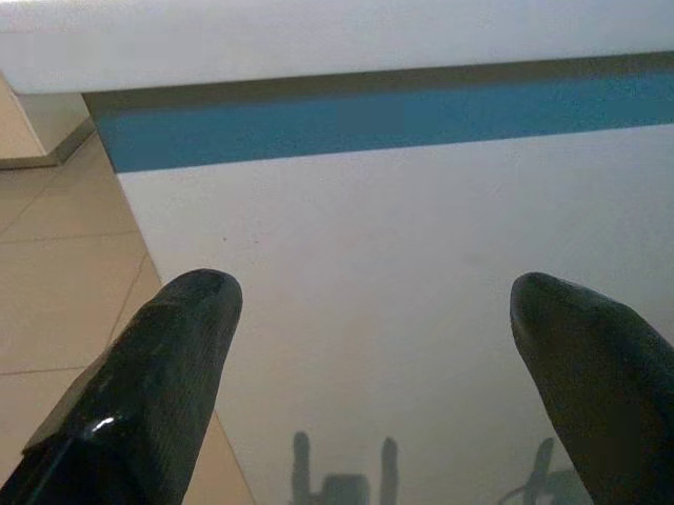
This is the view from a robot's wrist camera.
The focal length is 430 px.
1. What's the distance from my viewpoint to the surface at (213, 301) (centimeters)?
8.6 cm.
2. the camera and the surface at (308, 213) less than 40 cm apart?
Yes.
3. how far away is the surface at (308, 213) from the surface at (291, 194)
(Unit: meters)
0.015 m.
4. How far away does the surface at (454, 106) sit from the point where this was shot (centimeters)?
19.6 cm.
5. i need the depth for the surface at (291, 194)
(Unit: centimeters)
22.0 cm.
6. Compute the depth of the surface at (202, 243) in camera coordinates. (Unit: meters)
0.237 m.
